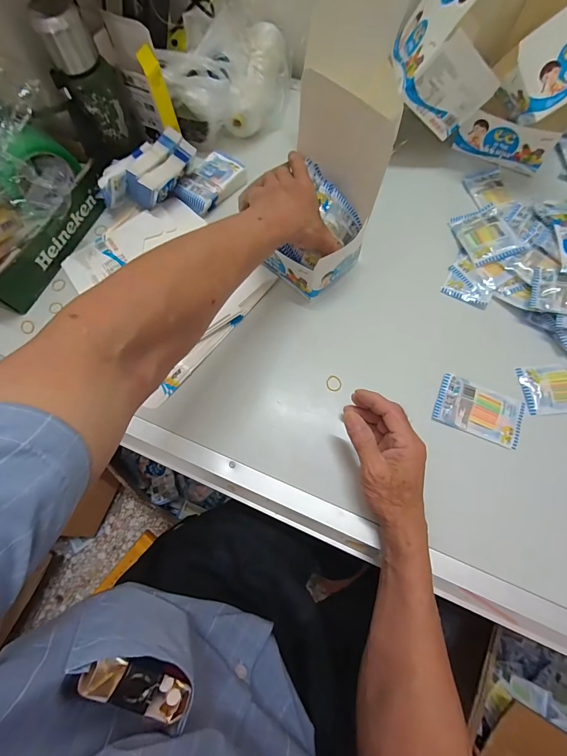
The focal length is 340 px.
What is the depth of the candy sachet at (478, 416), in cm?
41.4
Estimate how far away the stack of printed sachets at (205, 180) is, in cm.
54.3
